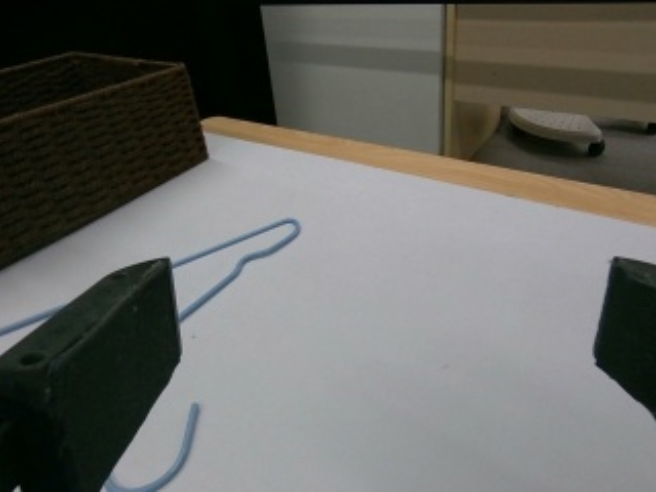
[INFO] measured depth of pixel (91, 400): 6.7 cm.
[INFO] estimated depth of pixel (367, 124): 162.8 cm.
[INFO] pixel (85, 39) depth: 105.0 cm.
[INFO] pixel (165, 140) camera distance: 52.5 cm.
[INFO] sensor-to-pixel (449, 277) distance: 34.8 cm.
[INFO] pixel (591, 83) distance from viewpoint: 121.6 cm.
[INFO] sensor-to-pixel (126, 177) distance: 49.9 cm.
